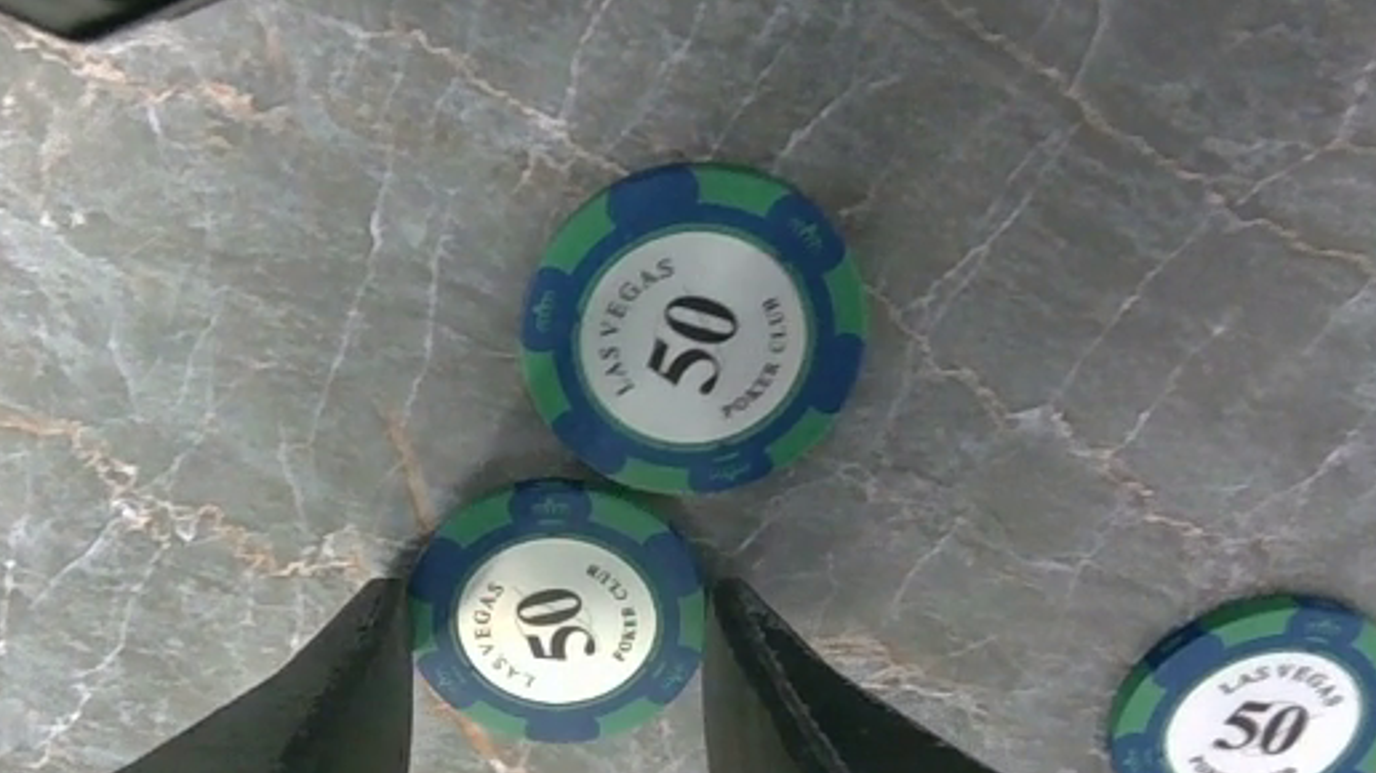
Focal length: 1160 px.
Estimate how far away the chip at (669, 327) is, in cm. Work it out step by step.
True span: about 3.9 cm
Endpoints: (524, 327), (865, 327)
Span in pixels = 865 - 524 = 341 px
Depth = focal length * true span / span in pixels = 1160 * 3.9 / 341 = 13.3 cm
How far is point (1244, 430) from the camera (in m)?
0.141
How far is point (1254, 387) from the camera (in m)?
0.138
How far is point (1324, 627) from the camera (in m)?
0.150
